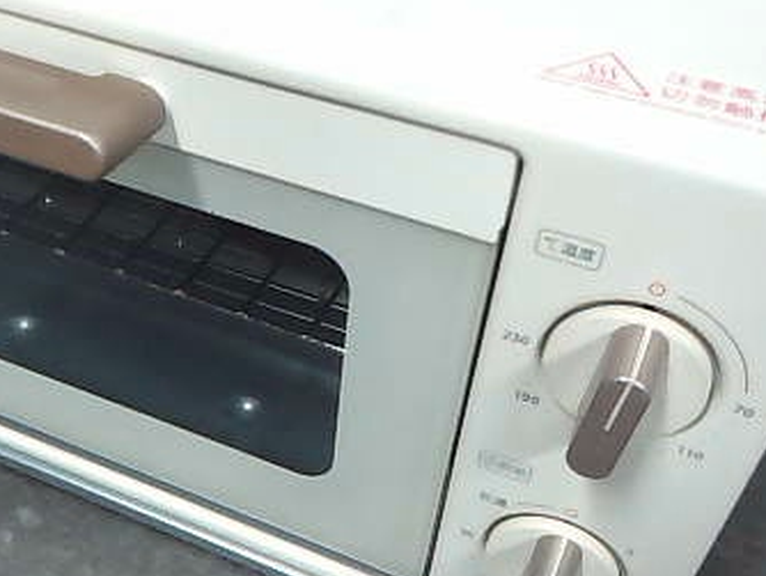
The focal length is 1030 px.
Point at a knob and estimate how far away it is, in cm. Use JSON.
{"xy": [627, 370], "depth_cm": 20.7}
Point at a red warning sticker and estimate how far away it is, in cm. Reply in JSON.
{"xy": [698, 95], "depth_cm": 20.4}
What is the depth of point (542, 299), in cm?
22.1
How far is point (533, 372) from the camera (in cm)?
23.5
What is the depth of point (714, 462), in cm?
22.9
